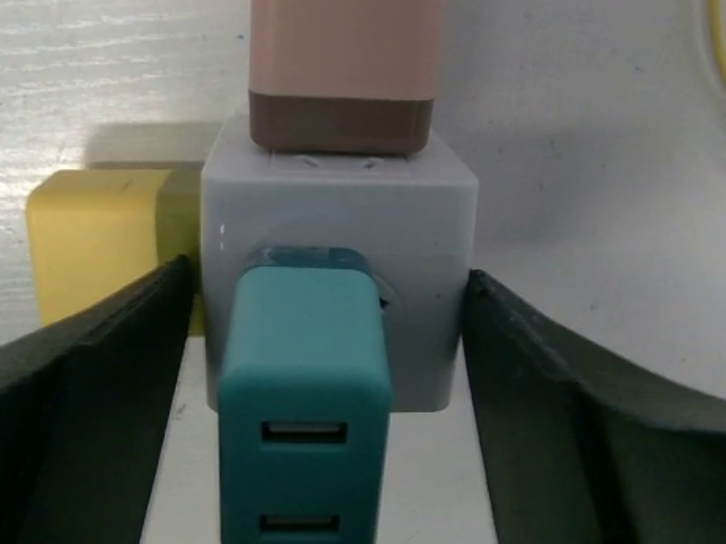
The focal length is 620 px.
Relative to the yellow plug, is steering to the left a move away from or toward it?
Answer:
toward
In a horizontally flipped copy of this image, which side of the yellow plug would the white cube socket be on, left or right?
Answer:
left
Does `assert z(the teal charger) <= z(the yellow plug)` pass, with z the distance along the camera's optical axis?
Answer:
yes
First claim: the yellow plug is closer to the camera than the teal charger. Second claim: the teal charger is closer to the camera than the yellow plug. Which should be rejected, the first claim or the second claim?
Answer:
the first claim
